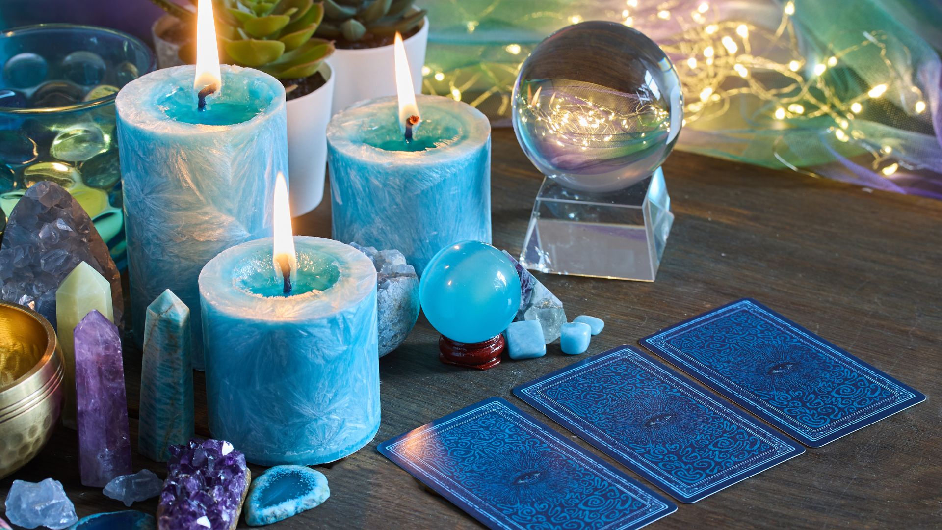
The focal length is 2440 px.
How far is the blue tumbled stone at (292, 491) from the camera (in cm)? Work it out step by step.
Edges: (244, 510), (326, 478)
Actual size ~ 4.1 cm
Size in pixels = sqrt((326 - 244)**2 + (510 - 478)**2) = 88 px
Distance = focal length * actual size / size in pixels = 2440 * 4.1 / 88 = 113.7 cm
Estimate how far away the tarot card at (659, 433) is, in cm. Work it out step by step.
Edges: (513, 390), (803, 452)
Actual size ~ 14.2 cm
Size in pixels = sqrt((803 - 513)**2 + (452 - 390)**2) = 297 px
Distance = focal length * actual size / size in pixels = 2440 * 14.2 / 297 = 116.7 cm
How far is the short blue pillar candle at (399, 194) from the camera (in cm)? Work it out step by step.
Edges: (418, 95), (418, 274)
Actual size ~ 9.1 cm
Size in pixels = 274 - 95 = 179 px
Distance = focal length * actual size / size in pixels = 2440 * 9.1 / 179 = 124.0 cm
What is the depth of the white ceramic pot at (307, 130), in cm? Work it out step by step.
Edges: (320, 66), (308, 212)
Actual size ~ 8.0 cm
Size in pixels = sqrt((320 - 308)**2 + (212 - 66)**2) = 146 px
Distance = focal length * actual size / size in pixels = 2440 * 8.0 / 146 = 133.7 cm
